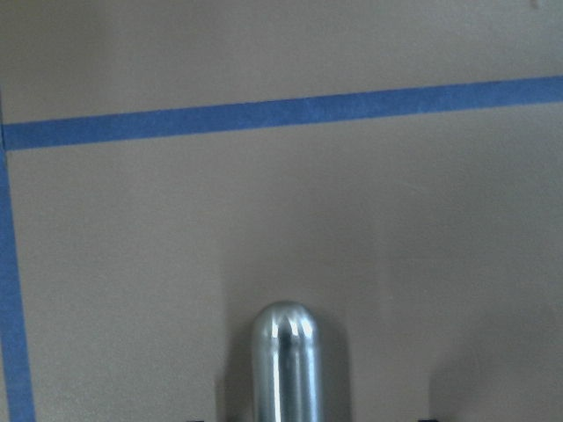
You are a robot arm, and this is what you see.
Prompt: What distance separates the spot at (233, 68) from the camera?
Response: about 15.1cm

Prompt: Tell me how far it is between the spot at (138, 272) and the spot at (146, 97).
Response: about 6.5cm

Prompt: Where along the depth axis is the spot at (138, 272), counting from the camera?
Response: about 15.2cm

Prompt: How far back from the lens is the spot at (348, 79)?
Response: about 15.1cm

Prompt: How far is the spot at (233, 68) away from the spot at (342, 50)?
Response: about 4.1cm

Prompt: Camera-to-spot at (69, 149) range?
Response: about 15.1cm

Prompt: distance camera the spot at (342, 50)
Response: about 15.1cm

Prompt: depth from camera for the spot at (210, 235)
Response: about 15.2cm

